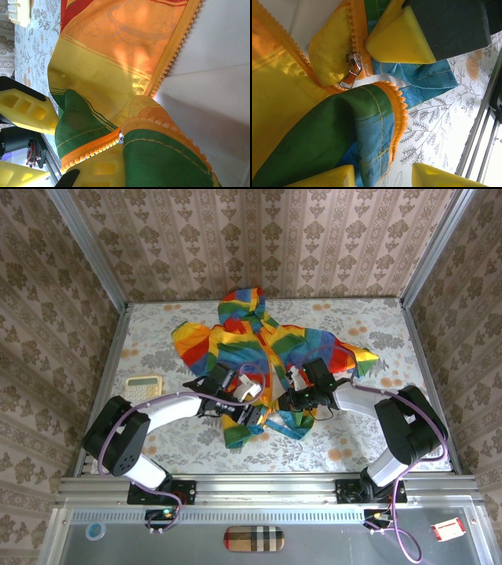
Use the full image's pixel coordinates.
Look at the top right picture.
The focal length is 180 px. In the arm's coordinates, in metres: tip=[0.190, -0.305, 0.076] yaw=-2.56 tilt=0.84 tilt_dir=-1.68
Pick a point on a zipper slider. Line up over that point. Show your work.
Zipper slider: at (352, 70)
Spot straight below the gripper: (380, 171)
Error right in the image ≈ -0.008 m
Error up in the image ≈ 0.061 m
Image right, in the arm's axes = (cos(yaw), sin(yaw)) = (cos(-2.56), sin(-2.56)) = (-0.836, -0.549)
Image up, in the arm's axes = (-sin(yaw), cos(yaw)) = (0.549, -0.836)
Move = error right × image right + error up × image up = -0.008 × (-0.836, -0.549) + 0.061 × (0.549, -0.836) = (0.040, -0.047) m
Goal = tip + move = (0.190, -0.305) + (0.040, -0.047) = (0.230, -0.352) m
Distance to move = √(0.040² + (-0.047)²) = 0.062 m
Lined up already (within 0.02 m)? 0.062 ≥ 0.02, so no
